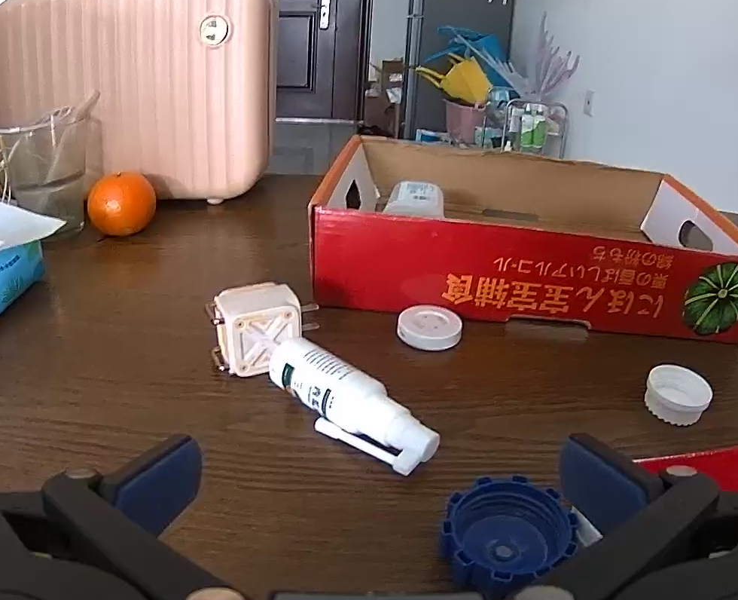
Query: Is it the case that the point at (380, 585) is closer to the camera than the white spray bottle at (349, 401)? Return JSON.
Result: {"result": true}
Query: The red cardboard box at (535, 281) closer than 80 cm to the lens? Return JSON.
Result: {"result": true}
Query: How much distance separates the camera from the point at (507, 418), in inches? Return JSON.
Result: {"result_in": 11.3}
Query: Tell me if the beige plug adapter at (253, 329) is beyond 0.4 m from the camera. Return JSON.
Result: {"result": false}
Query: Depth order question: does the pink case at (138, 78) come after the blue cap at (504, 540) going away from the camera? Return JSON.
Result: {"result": true}
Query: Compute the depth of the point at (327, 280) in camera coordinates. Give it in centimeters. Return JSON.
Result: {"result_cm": 36.7}
